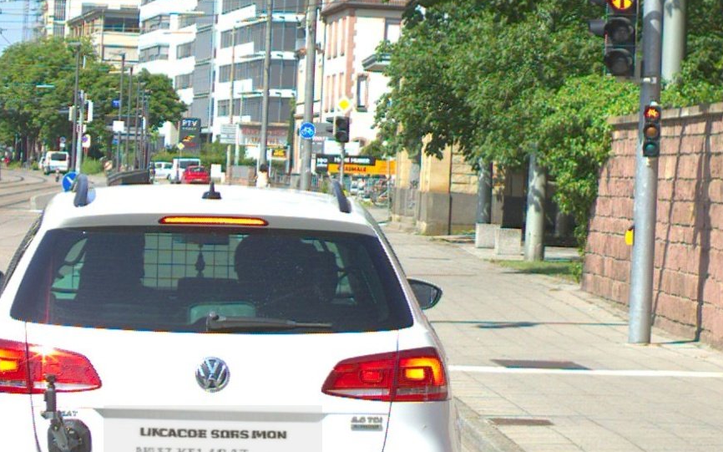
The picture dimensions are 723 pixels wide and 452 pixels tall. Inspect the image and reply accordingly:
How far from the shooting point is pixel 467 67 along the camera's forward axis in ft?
204

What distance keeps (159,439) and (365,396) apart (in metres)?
0.66

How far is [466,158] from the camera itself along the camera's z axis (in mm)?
69778

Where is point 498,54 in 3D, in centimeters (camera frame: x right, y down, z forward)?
(243, -303, 5100)

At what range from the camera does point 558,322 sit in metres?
28.2

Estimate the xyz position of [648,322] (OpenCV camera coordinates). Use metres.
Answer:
(2.82, 0.94, 28.32)

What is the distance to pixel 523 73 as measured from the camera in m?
50.9

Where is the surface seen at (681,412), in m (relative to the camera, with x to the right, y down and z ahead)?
(1.89, 1.10, 17.04)

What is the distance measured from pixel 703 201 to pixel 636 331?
1437mm

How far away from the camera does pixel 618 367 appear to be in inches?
858

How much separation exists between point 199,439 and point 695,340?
55.0ft

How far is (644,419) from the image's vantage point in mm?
16355

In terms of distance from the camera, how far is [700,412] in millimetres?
17039

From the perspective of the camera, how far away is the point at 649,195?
31.2m

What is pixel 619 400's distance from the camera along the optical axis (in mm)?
17804
